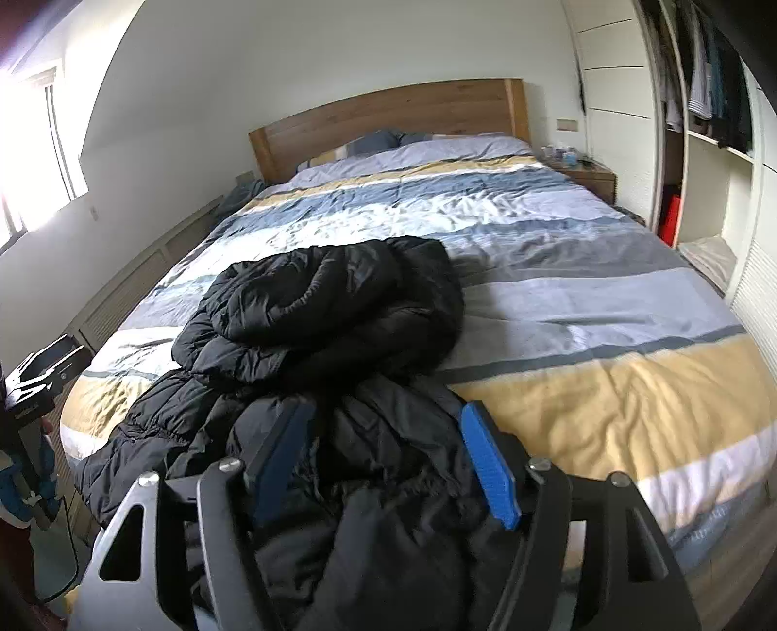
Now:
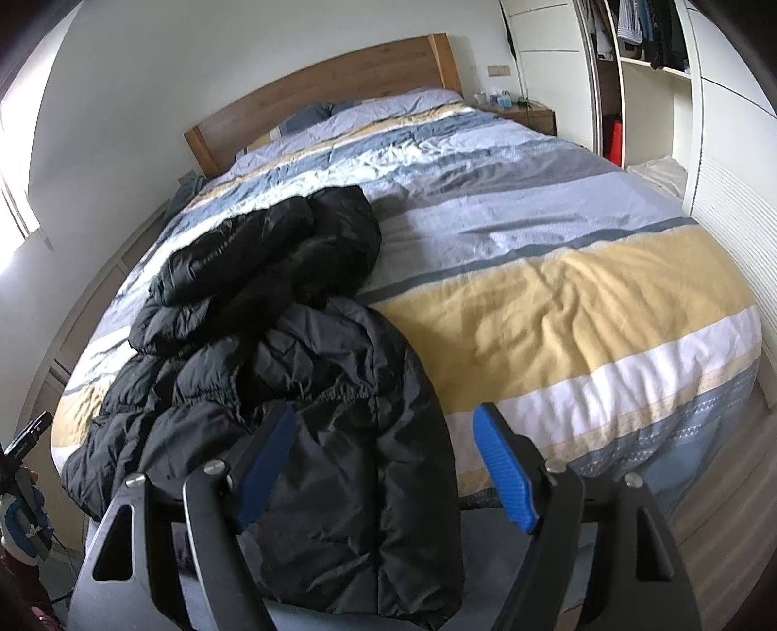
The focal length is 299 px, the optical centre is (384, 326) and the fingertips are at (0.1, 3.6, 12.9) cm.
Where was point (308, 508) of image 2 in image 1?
[406, 604]
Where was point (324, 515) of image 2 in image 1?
[421, 611]
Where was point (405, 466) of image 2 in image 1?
[493, 569]
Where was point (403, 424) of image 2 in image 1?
[491, 527]
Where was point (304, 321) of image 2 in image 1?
[391, 399]
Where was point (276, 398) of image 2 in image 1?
[358, 478]
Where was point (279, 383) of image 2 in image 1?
[362, 463]
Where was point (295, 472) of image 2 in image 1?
[390, 567]
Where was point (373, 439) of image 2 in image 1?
[465, 540]
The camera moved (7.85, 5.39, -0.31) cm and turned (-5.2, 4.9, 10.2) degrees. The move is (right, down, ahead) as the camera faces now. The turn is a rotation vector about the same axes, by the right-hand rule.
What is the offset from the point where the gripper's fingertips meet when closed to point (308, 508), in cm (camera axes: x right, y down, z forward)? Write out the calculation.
In image 1: (406, 604)
Lens distortion: too large to triangulate
Depth ≈ 15.1 cm
Right of the camera ≈ -4.6 cm
Down from the camera ≈ 10.9 cm
From the fingertips = (right, down, depth) - fingertips = (-4.6, 10.9, 15.1) - (0.1, 3.6, 12.9) = (-4.7, 7.3, 2.2) cm
Would the fingertips close on that exact spot? no
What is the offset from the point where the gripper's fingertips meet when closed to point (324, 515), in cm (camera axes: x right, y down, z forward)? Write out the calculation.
In image 1: (421, 611)
Lens distortion: too large to triangulate
Depth ≈ 14.7 cm
Right of the camera ≈ -3.5 cm
Down from the camera ≈ 11.1 cm
From the fingertips = (right, down, depth) - fingertips = (-3.5, 11.1, 14.7) - (0.1, 3.6, 12.9) = (-3.6, 7.5, 1.8) cm
Would the fingertips close on that exact spot? no
